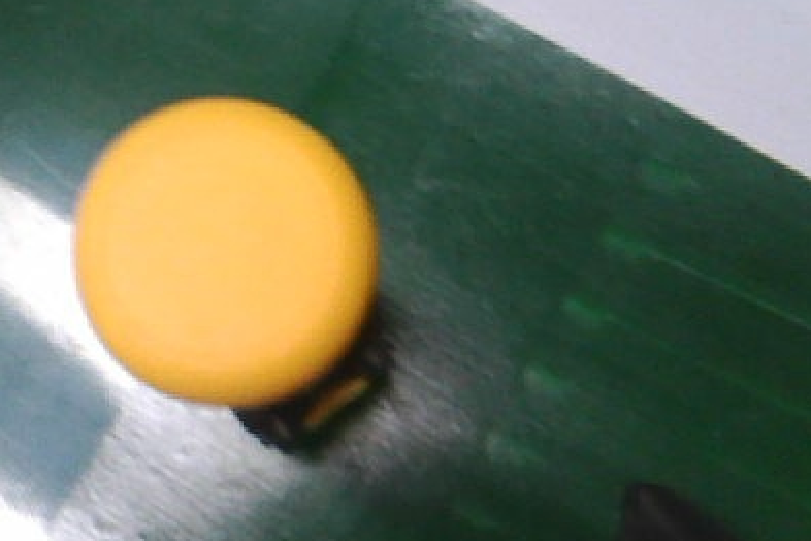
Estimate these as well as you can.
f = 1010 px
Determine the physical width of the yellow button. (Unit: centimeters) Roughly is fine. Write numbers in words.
Four centimetres
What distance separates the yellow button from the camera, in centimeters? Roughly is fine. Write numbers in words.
Thirteen centimetres
